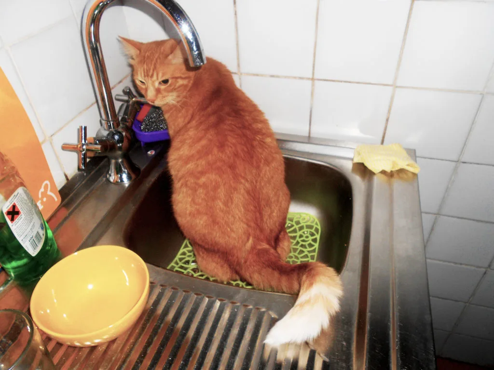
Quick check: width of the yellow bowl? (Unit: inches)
Roughly 5.8 in.
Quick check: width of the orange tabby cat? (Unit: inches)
Roughly 6.7 in.
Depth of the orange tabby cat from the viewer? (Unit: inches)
Roughly 26.3 in.
